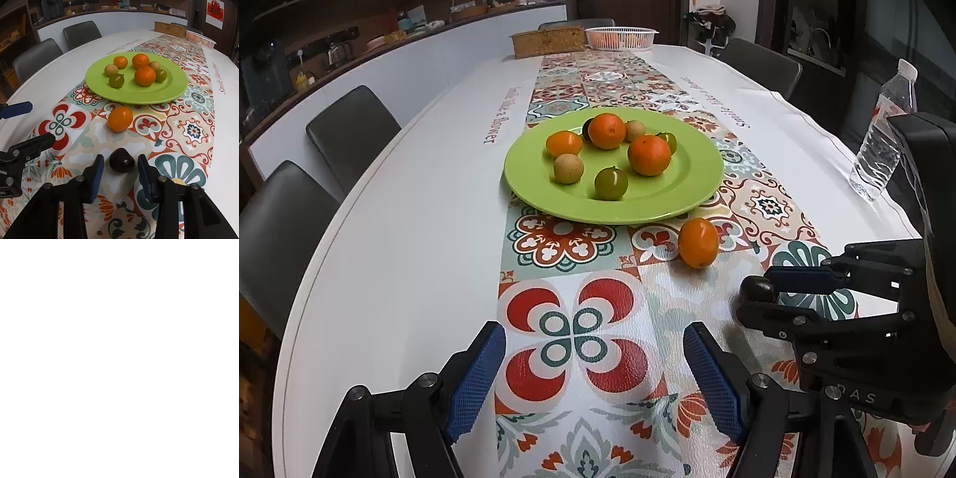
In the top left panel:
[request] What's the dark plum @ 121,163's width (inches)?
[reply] 1.0 in.
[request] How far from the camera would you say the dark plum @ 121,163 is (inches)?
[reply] 4.5 in.
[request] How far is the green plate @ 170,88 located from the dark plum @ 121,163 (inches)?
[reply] 6.2 in.
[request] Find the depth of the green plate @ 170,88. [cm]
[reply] 18.5 cm.
